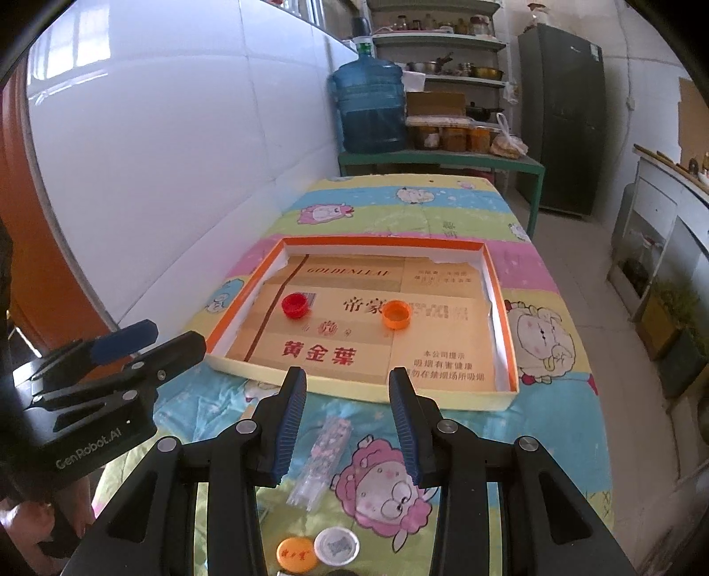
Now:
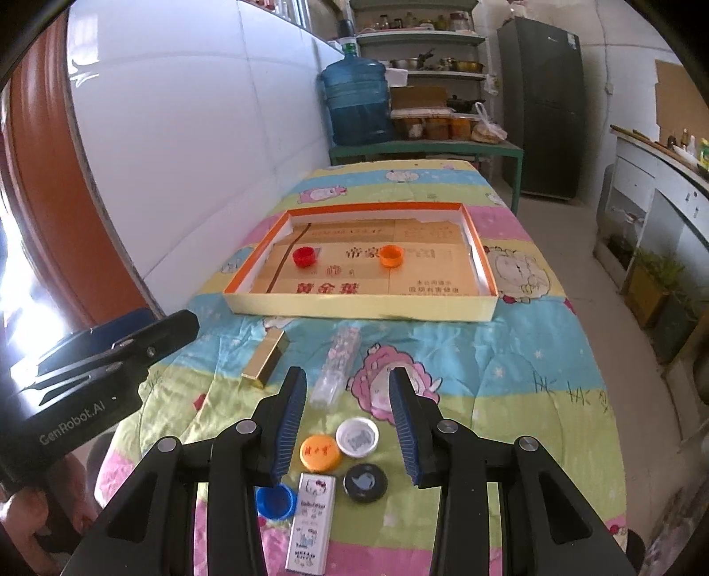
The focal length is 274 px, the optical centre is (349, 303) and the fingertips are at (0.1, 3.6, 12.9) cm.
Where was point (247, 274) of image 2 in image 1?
[230, 322]
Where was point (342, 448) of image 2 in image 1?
[320, 555]
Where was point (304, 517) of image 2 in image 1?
out of view
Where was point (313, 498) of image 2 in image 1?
out of view
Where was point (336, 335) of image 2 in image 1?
[324, 423]
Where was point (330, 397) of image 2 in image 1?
[313, 496]
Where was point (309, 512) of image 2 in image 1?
out of view
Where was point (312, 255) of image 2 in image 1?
[304, 305]
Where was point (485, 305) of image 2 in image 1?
[502, 398]
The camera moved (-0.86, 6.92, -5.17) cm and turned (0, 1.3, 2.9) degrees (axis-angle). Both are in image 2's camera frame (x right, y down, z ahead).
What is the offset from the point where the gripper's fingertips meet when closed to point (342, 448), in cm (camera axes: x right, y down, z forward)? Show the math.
Same point in image 1: (320, 555)
Lens distortion: too large to triangulate
Depth by eye ≈ 17.5 cm
Right of the camera ≈ -0.5 cm
Down from the camera ≈ 10.3 cm
From the fingertips = (right, down, depth) - fingertips = (-0.5, 10.3, 17.5) - (0.1, 3.6, 12.9) = (-0.6, 6.7, 4.6) cm
Between the fingers? no
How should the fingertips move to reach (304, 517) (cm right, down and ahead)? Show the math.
Same point in image 1: out of view, so can't triangulate
Depth by eye ≈ 13.9 cm
Right of the camera ≈ -3.0 cm
Down from the camera ≈ 14.3 cm
From the fingertips = (right, down, depth) - fingertips = (-3.0, 14.3, 13.9) - (0.1, 3.6, 12.9) = (-3.1, 10.7, 1.0) cm
Between the fingers? no
